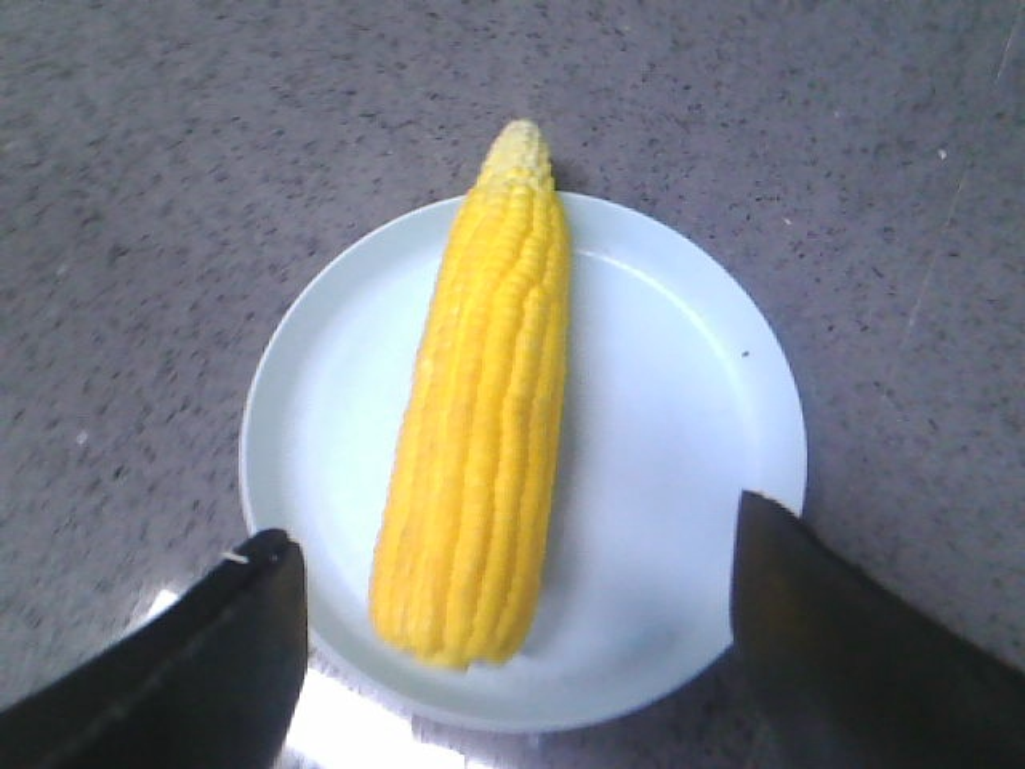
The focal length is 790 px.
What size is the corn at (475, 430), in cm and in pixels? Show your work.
True size ≈ 17.4 cm
Edges: (444, 665), (517, 120)
Size in pixels = √((517 - 444)² + (665 - 120)²) = 550 px
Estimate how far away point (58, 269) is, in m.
0.306
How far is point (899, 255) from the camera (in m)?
0.286
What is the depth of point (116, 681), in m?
0.076
